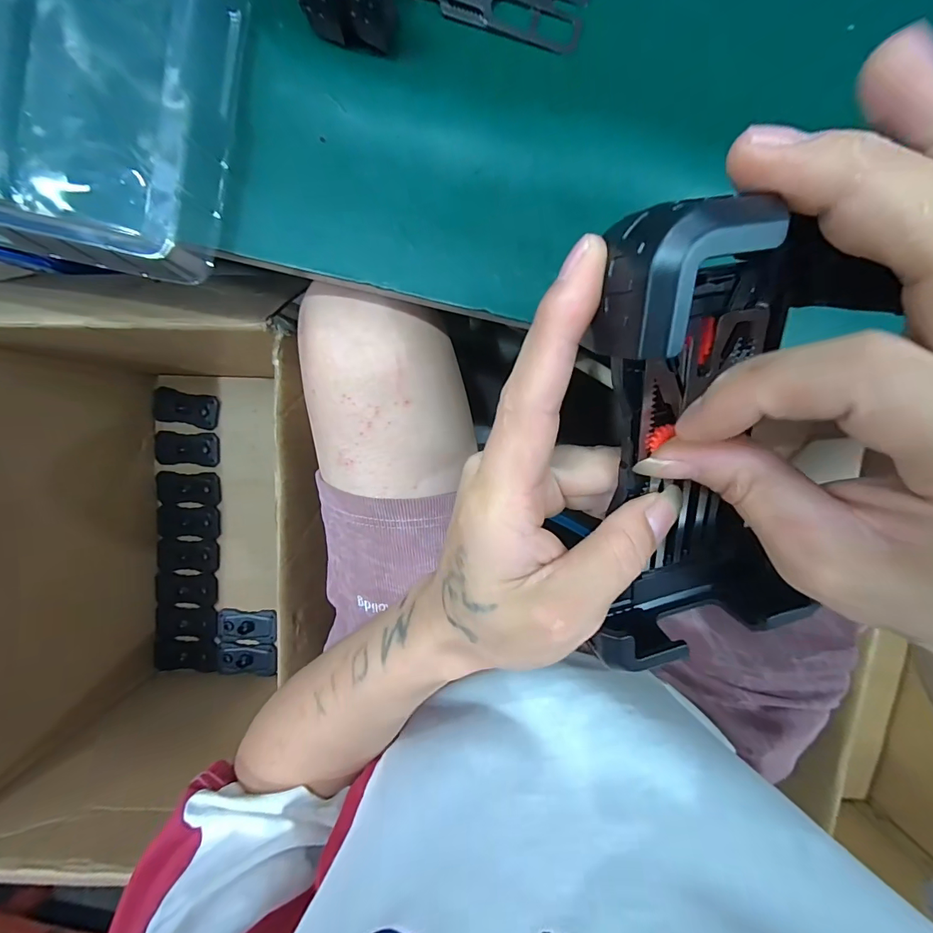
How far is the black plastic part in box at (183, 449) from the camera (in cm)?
76.0
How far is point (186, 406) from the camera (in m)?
0.741
